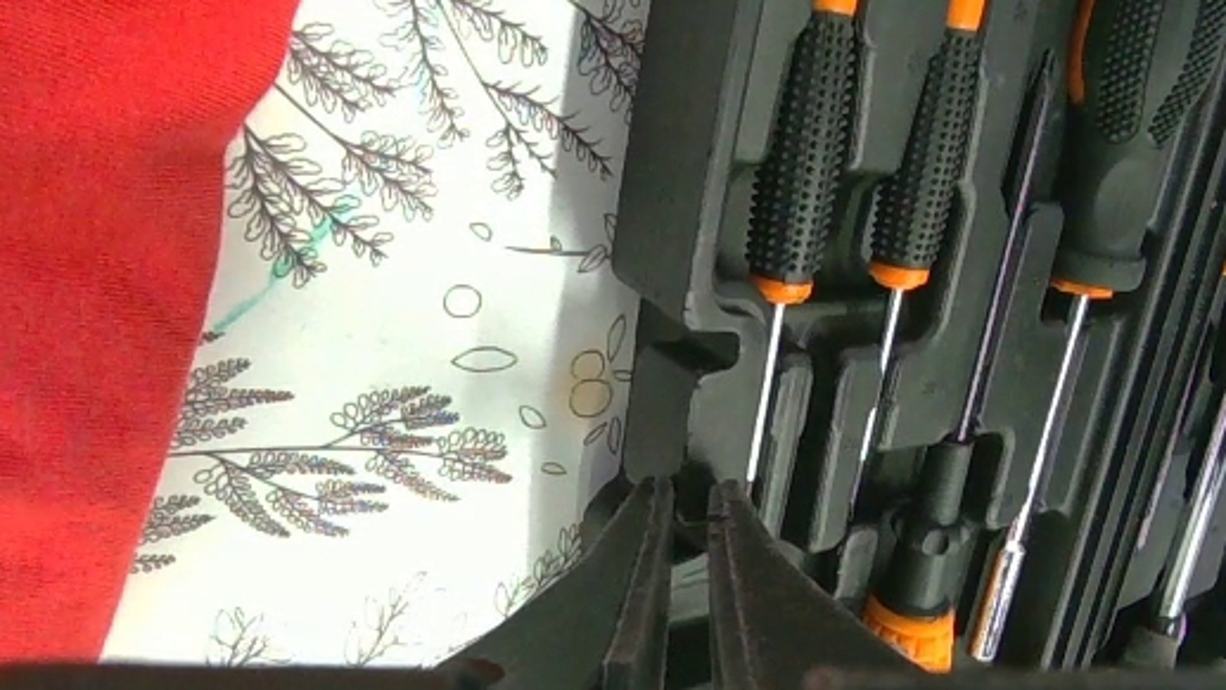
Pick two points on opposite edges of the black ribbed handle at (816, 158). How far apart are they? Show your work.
Physical size ≈ 1.2 cm
Endpoints: (772, 148), (842, 164)
Size in the image = √((842 - 772)² + (164 - 148)²) = 72 px
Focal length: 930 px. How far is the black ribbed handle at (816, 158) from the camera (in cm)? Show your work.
Depth = focal length × physical size / size in the image = 930 × 1.2 / 72 = 15.5 cm
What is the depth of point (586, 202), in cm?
15.6
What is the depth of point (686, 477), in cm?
15.0
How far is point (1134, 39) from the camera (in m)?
0.18
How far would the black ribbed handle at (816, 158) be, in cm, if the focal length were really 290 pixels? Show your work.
Depth = focal length × physical size / size in the image = 290 × 1.2 / 72 = 4.8 cm
